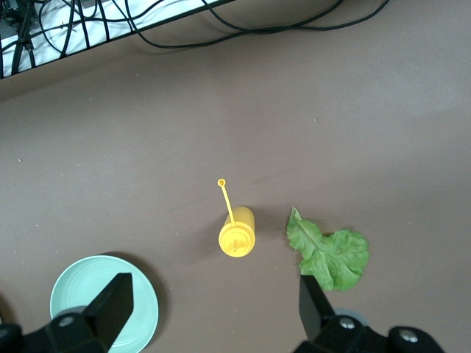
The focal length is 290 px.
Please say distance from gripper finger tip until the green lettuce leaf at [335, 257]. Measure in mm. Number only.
383
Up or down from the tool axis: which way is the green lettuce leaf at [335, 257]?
down
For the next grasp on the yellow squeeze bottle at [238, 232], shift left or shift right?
right
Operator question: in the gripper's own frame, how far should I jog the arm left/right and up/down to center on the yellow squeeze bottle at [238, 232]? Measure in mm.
right 13 and down 31
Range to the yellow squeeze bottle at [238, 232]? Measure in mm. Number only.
360
